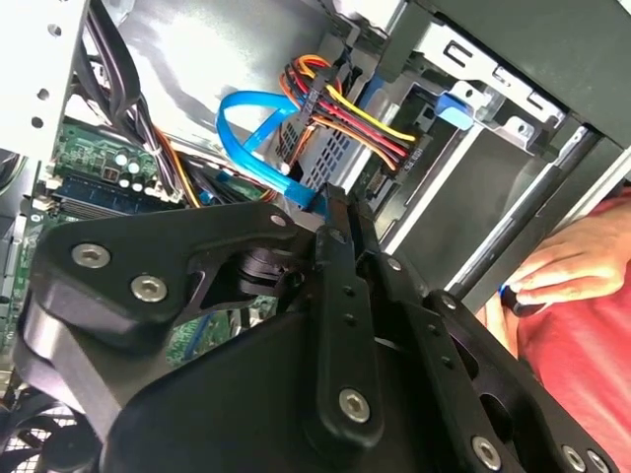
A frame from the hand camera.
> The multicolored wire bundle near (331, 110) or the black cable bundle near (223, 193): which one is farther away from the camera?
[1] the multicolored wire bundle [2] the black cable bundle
2
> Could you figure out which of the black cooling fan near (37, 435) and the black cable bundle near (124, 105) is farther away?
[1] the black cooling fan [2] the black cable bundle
1
